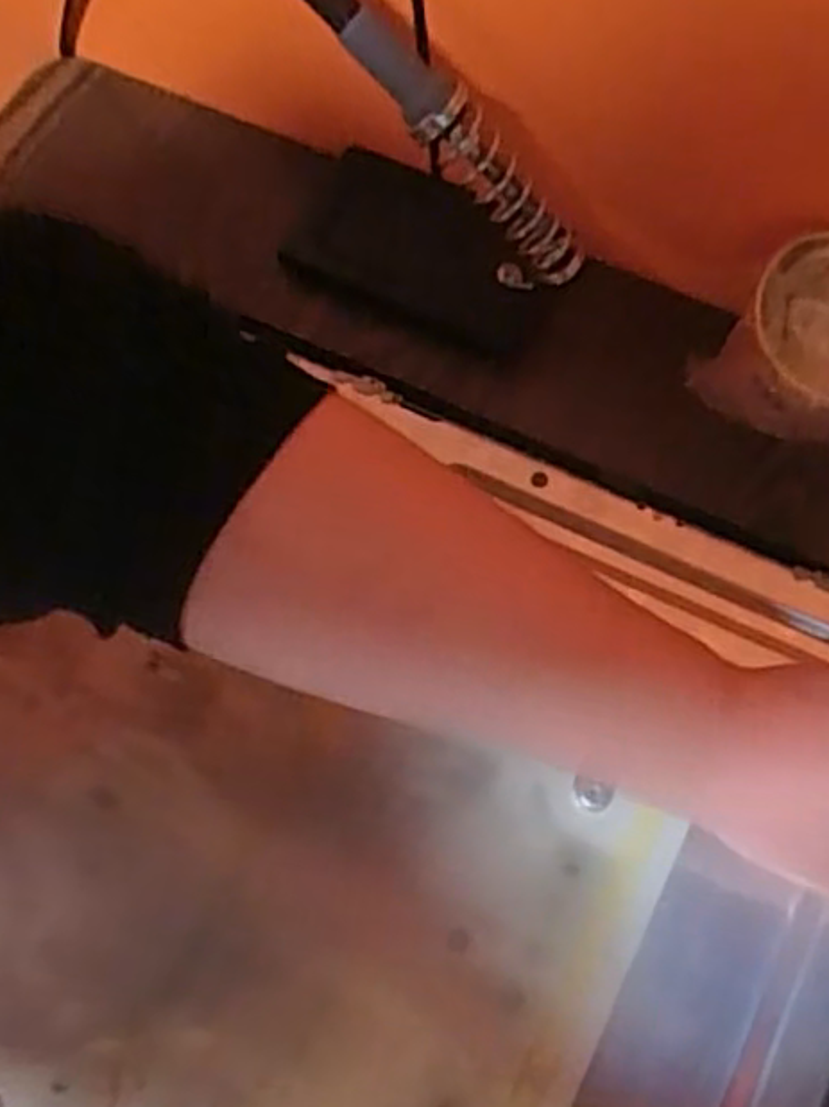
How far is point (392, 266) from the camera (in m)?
0.52
